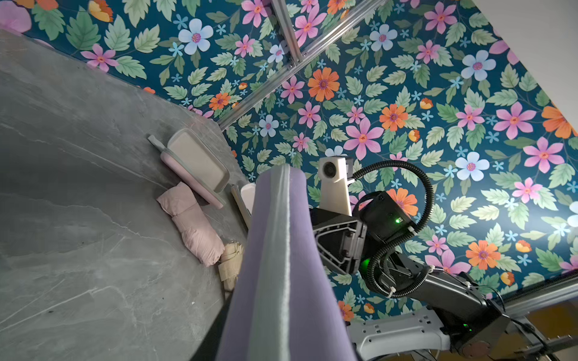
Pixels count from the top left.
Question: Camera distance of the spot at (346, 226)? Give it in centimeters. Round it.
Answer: Roughly 23 cm from the viewpoint.

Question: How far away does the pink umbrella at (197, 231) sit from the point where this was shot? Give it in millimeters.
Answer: About 385 mm from the camera.

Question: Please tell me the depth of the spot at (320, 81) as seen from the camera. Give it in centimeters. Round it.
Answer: I'd say 78 cm.

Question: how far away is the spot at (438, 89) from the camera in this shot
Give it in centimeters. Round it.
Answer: Maybe 68 cm.

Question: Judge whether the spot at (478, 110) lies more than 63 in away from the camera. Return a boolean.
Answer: false

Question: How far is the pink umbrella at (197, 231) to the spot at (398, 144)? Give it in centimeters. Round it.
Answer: 70 cm or so.

